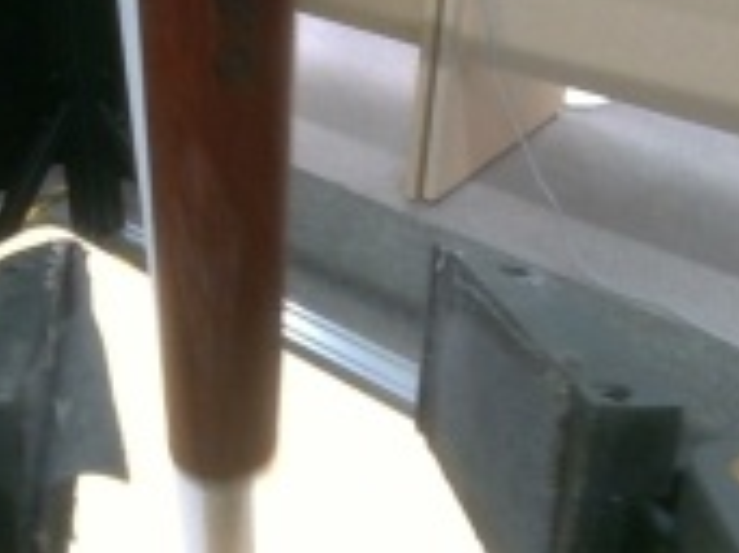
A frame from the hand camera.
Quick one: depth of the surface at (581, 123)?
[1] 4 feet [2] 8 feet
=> 2
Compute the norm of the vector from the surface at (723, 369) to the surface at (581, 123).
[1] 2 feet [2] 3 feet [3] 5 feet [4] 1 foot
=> 2
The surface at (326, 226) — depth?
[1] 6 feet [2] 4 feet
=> 1
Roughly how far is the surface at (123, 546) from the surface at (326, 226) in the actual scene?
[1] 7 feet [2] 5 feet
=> 2
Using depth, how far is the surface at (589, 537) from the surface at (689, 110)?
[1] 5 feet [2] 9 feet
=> 1
